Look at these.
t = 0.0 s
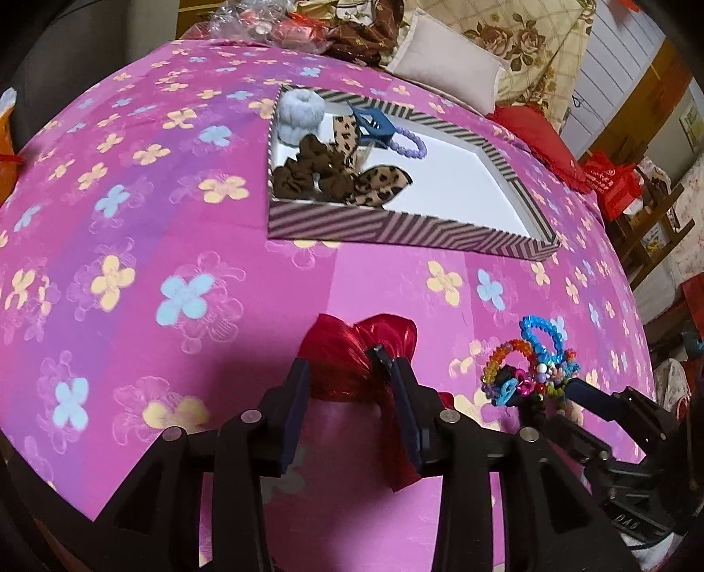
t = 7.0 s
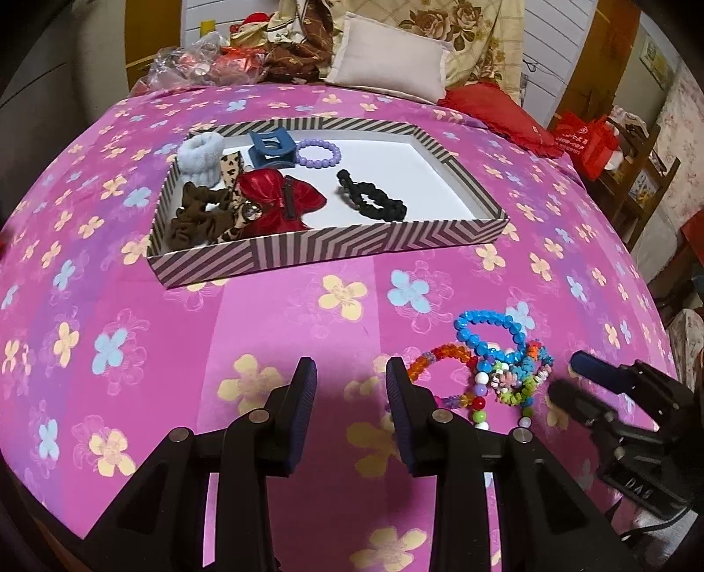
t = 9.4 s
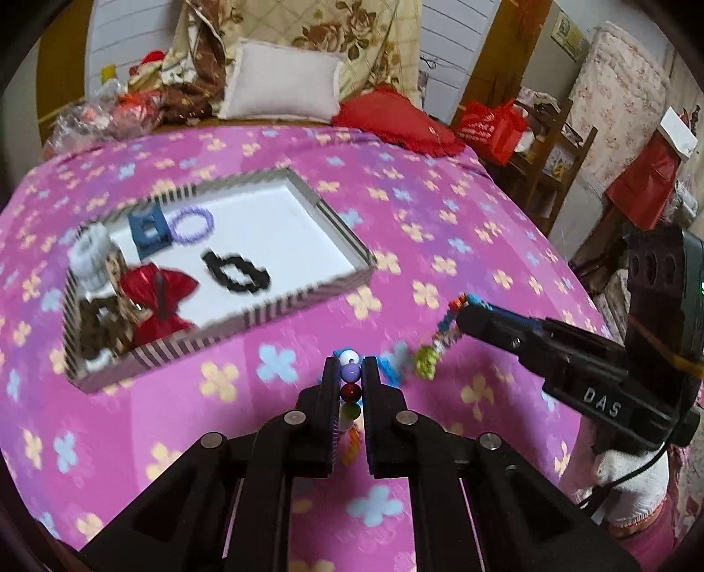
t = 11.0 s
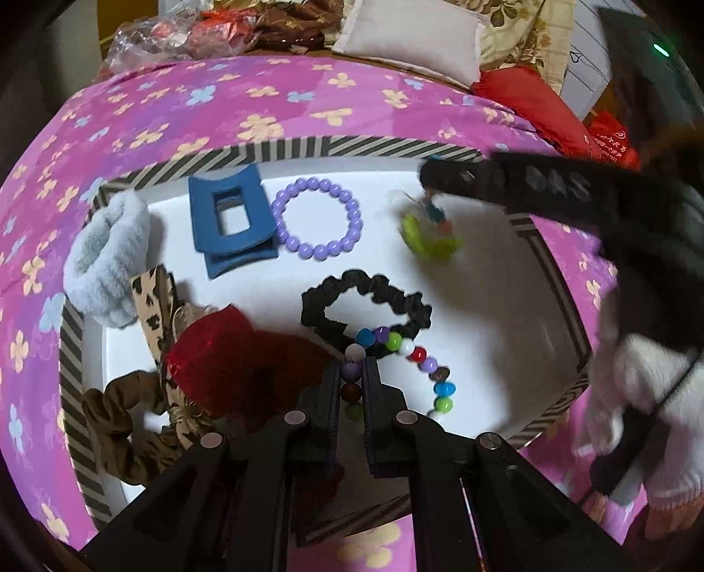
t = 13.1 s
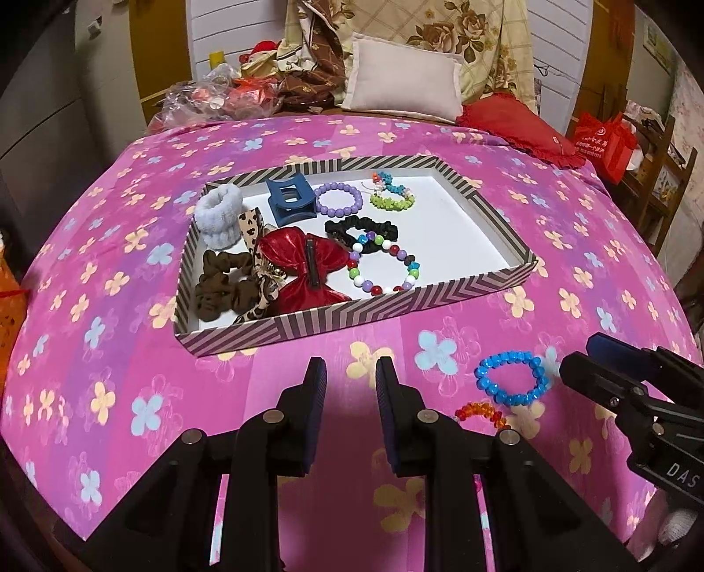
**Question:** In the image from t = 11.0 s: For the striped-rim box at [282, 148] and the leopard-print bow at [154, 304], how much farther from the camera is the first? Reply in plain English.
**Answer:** The striped-rim box at [282, 148] is 6.3 cm farther back.

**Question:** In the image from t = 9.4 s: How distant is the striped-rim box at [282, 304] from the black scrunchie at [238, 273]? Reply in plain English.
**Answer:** Straight line: 8.0 cm.

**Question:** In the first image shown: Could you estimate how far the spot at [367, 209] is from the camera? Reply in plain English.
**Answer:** I'd estimate 16.8 cm.

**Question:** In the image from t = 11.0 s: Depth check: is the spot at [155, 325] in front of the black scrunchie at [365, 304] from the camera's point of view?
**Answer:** yes

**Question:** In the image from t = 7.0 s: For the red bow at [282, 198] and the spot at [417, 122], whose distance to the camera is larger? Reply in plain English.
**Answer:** The spot at [417, 122] sits farther back.

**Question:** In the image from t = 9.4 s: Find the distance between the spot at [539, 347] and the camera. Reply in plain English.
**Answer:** Somewhere near 10.6 cm.

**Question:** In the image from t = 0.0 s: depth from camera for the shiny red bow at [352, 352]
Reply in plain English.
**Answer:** I'd say 14.5 cm.

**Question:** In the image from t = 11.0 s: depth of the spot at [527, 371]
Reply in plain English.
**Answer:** 16.4 cm.

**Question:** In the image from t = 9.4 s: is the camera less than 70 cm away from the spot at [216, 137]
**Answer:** yes

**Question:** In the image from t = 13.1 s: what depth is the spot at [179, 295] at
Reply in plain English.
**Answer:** 18.5 cm.

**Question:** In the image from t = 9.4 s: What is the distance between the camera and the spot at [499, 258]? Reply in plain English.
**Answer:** It's 43.0 cm away.

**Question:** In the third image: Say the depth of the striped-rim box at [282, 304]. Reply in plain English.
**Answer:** It's 23.3 cm away.

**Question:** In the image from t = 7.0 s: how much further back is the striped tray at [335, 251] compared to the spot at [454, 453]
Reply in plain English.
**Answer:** I'd say 14.5 cm.

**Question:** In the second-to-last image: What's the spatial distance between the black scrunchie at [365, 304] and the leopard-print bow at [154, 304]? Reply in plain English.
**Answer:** It comes to 11.8 cm.

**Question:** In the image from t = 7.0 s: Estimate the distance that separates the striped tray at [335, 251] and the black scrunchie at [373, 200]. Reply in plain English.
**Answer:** Roughly 9.5 cm in a straight line.

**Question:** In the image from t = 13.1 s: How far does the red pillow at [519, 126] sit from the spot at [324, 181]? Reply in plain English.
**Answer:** Roughly 65.7 cm.

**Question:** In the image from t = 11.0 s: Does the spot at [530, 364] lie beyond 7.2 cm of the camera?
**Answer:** yes

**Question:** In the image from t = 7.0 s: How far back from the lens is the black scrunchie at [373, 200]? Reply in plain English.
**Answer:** 26.7 cm, roughly.

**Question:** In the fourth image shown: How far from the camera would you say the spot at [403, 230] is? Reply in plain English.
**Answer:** About 18.1 cm.

